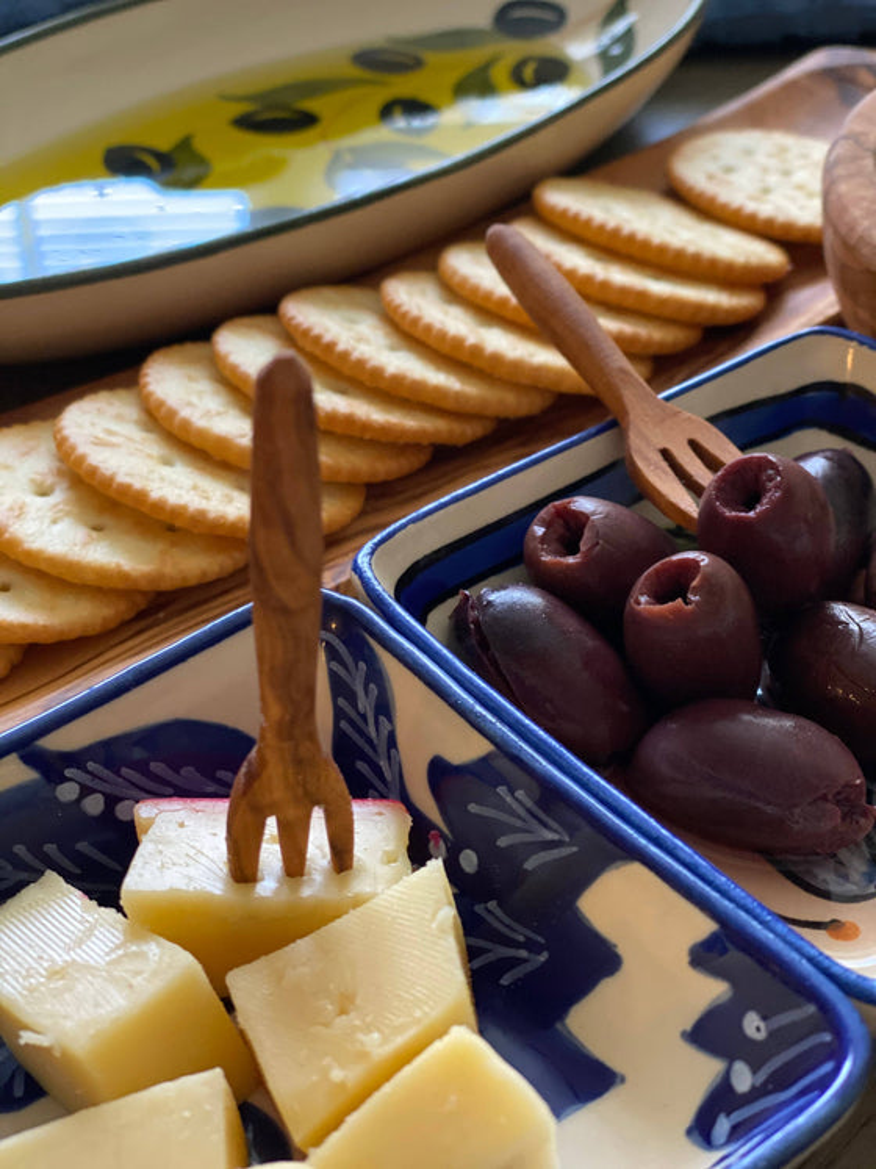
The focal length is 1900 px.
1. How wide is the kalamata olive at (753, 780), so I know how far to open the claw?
16 mm
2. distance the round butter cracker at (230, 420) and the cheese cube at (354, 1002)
126 mm
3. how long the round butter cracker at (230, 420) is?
45 mm
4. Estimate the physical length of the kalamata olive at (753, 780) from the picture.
28 mm
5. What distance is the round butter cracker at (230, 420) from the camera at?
297 mm
